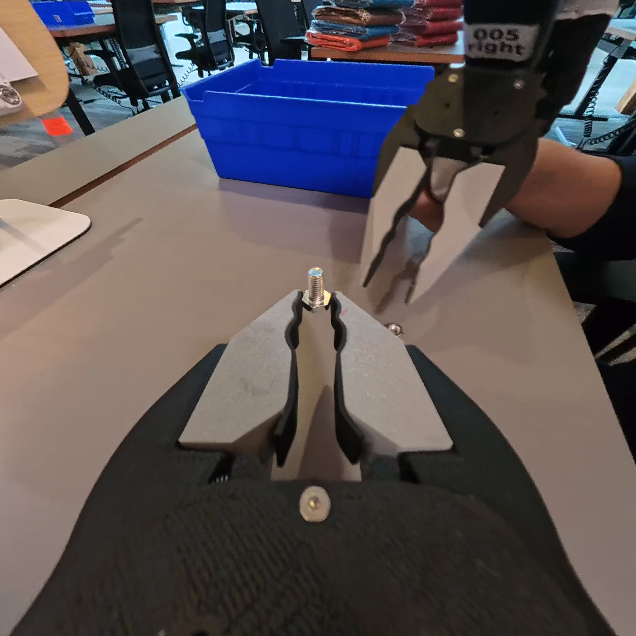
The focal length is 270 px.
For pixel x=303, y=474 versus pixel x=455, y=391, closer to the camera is pixel x=455, y=391.
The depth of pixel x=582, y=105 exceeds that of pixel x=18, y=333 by 98 inches.
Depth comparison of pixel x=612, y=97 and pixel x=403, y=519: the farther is pixel x=612, y=97.
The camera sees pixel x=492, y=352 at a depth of 8 inches.
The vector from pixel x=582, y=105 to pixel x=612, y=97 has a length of 33 inches.
